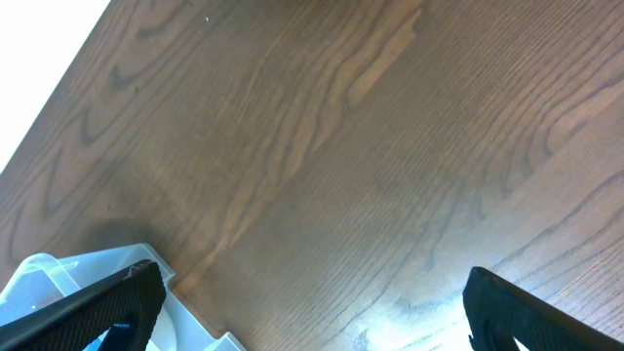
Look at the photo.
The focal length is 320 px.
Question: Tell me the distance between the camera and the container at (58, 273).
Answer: 299 millimetres

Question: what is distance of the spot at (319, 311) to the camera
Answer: 371 millimetres

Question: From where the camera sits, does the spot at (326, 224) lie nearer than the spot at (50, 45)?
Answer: yep

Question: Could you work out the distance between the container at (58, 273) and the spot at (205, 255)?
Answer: 151 millimetres

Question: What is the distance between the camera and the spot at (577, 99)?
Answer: 297 millimetres

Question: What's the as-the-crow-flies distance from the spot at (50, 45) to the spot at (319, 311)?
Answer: 516 millimetres

